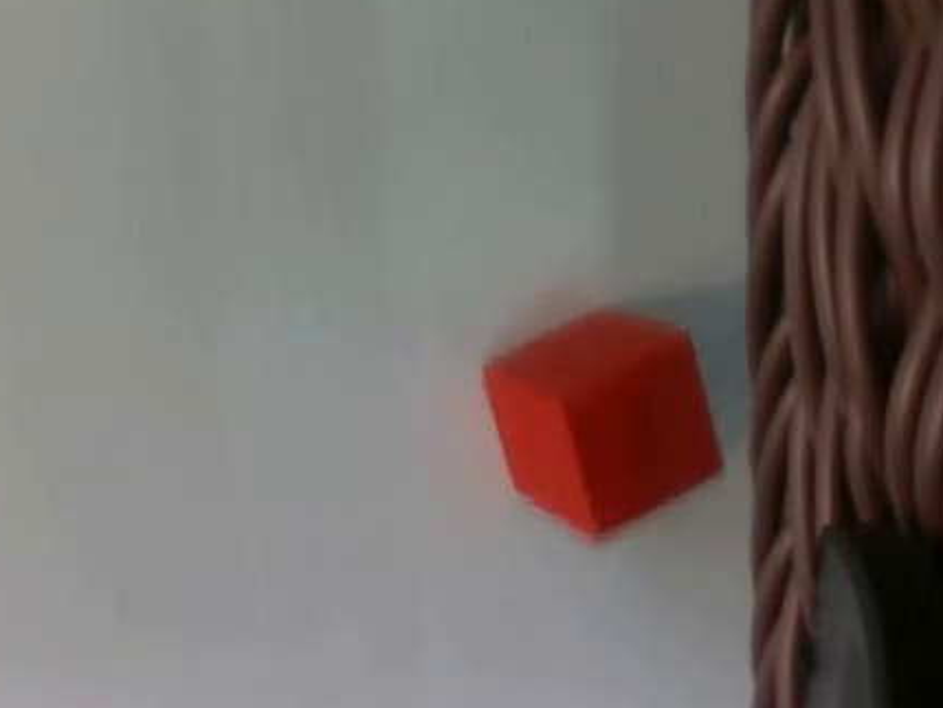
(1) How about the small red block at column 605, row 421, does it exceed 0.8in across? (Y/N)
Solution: Y
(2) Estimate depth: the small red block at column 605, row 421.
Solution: 23.5cm
